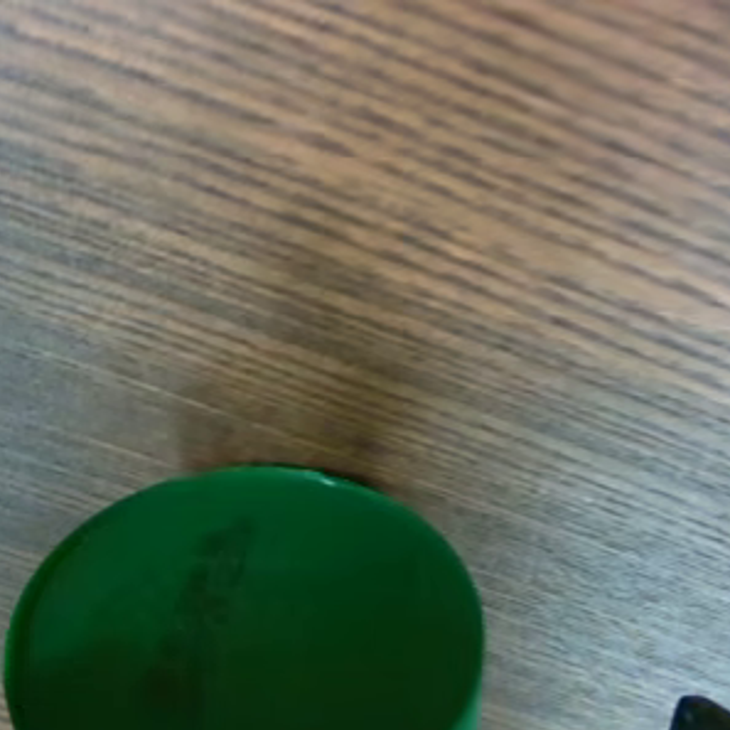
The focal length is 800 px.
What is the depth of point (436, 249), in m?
0.113
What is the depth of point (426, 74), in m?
0.100
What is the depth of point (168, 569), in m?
0.112
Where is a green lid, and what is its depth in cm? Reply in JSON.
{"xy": [244, 635], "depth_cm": 10.2}
